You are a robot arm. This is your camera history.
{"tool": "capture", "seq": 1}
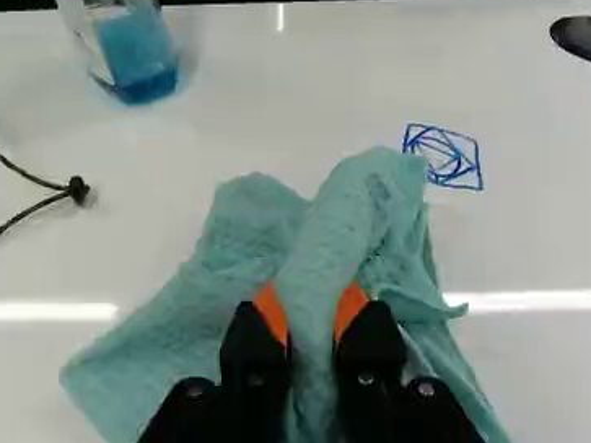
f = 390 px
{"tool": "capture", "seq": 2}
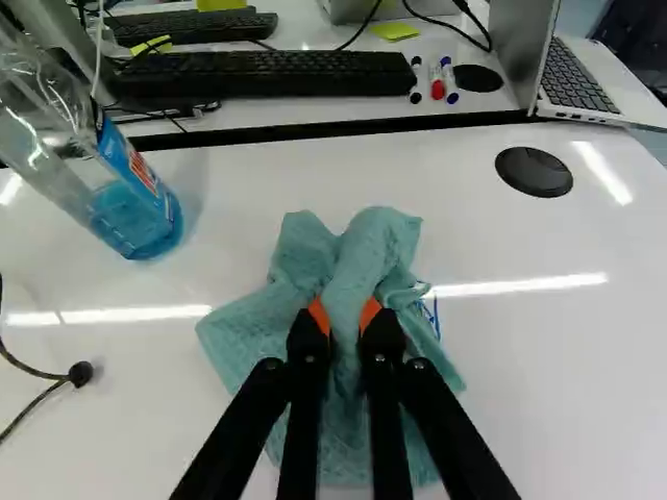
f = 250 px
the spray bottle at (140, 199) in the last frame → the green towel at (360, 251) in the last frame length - 18.4 cm
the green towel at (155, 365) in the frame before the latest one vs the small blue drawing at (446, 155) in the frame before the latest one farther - the small blue drawing
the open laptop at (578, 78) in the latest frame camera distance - 38.4 cm
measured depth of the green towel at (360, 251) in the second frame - 16.0 cm
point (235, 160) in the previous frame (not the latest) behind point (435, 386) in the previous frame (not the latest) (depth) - 16.4 cm
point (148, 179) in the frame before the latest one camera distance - 27.8 cm
